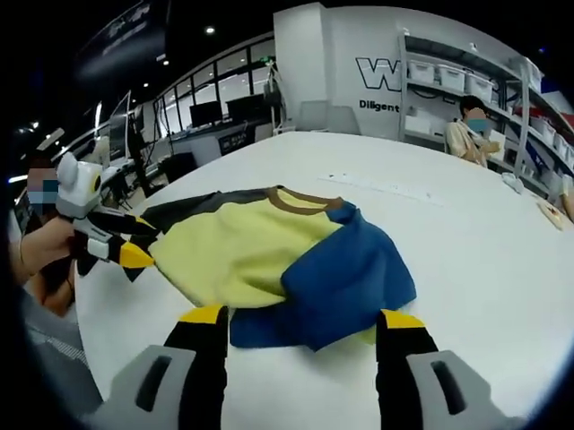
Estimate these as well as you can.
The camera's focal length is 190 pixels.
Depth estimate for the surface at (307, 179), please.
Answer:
~16.3 in
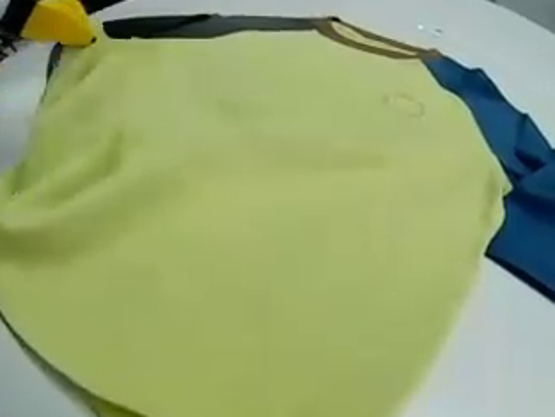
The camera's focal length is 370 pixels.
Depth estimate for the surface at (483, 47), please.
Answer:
~17.3 in
